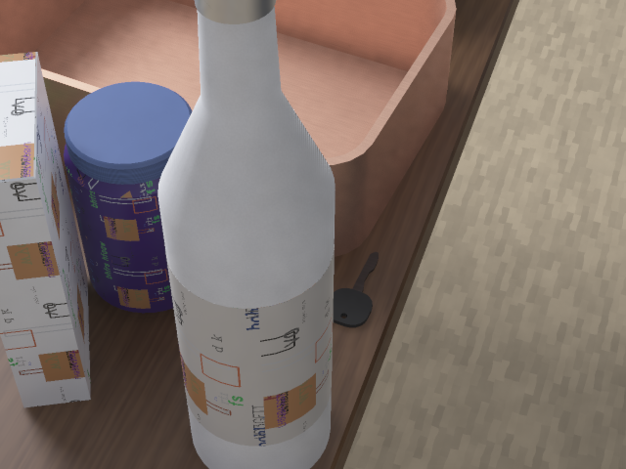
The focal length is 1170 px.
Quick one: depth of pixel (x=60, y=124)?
The range from the camera to pixel (x=60, y=124) is 73.9 cm.

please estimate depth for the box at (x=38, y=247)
The distance between the lens and the box at (x=38, y=247) is 55.3 cm.

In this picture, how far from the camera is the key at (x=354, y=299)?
The depth of the key at (x=354, y=299) is 69.4 cm.

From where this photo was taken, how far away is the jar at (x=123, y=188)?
In camera coordinates, the jar at (x=123, y=188) has a depth of 61.1 cm.

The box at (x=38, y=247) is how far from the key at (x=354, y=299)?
The direct distance between the key at (x=354, y=299) and the box at (x=38, y=247) works out to 21.2 cm.

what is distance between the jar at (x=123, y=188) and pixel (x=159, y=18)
A string stretched from the jar at (x=123, y=188) to pixel (x=159, y=18) would measure 30.0 cm.

